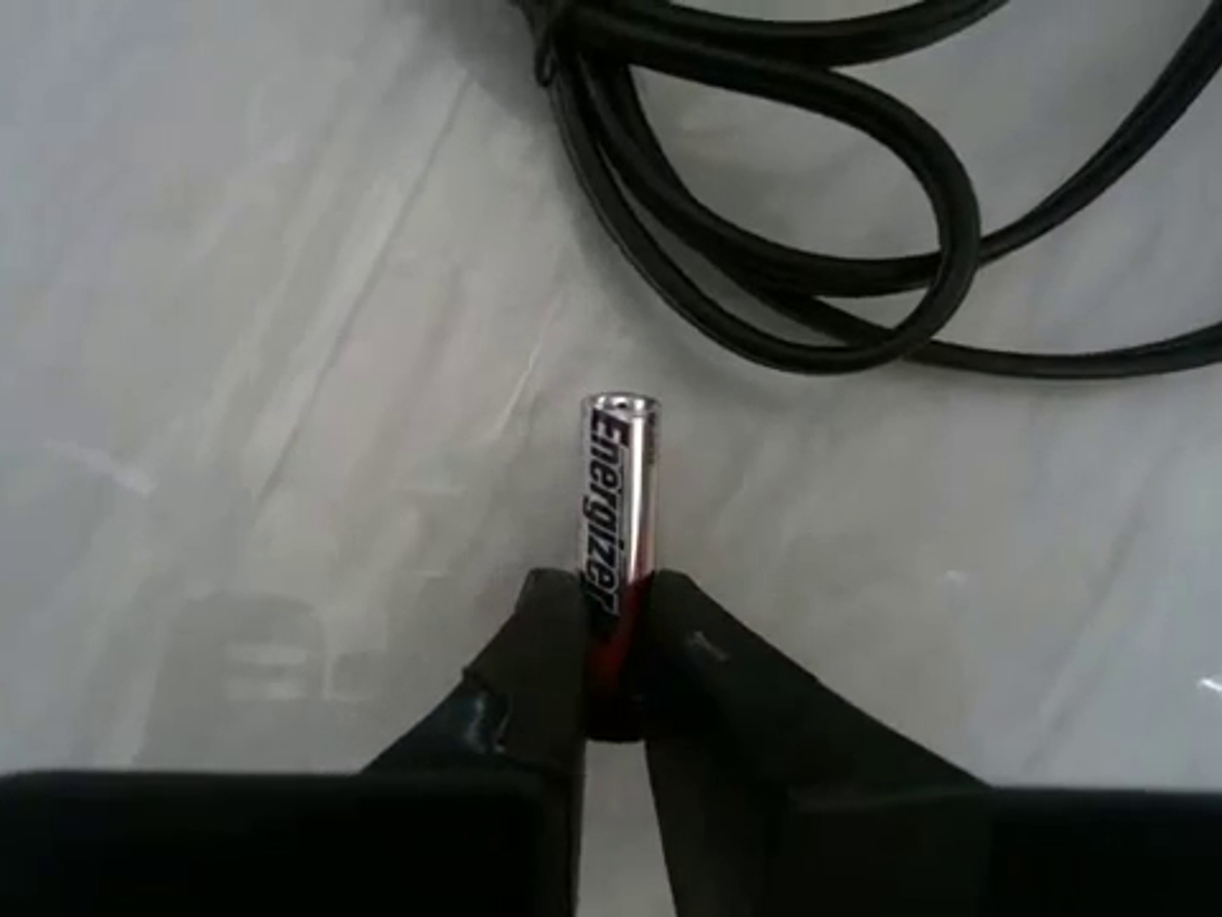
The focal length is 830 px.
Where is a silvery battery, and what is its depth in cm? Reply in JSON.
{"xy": [619, 416], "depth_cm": 9.2}
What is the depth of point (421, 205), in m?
0.11
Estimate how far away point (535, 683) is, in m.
0.07
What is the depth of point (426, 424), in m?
0.11
